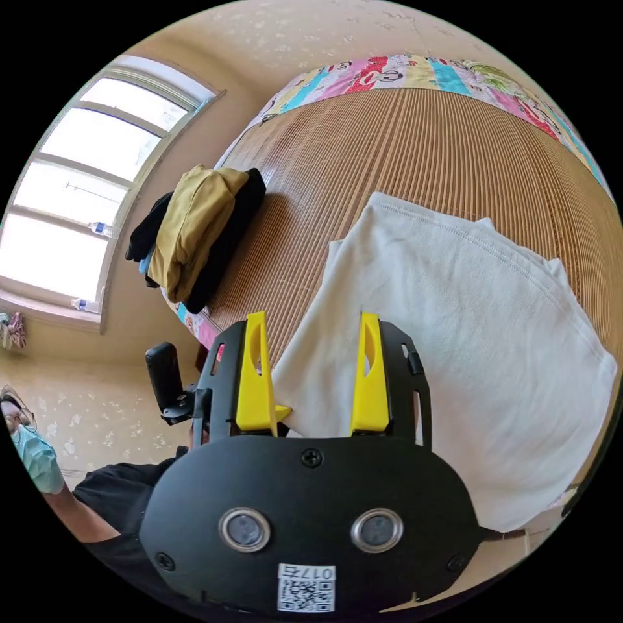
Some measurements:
the spot at pixel 422,325 z distance from camera	7 inches.
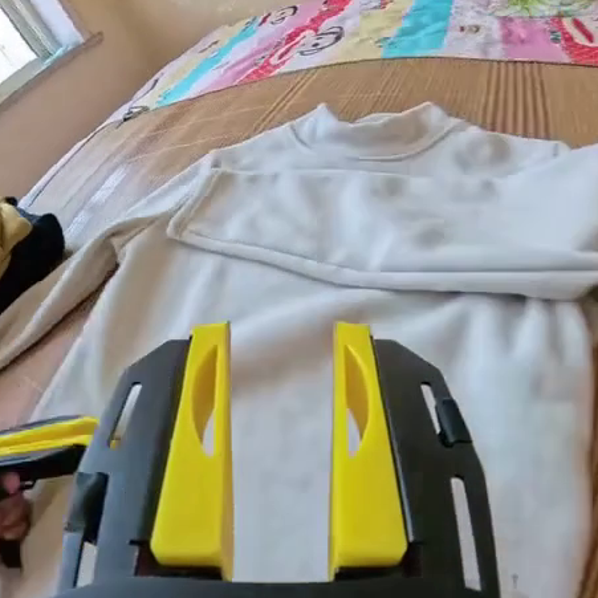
the spot at pixel 249,444 z distance from camera	10 inches.
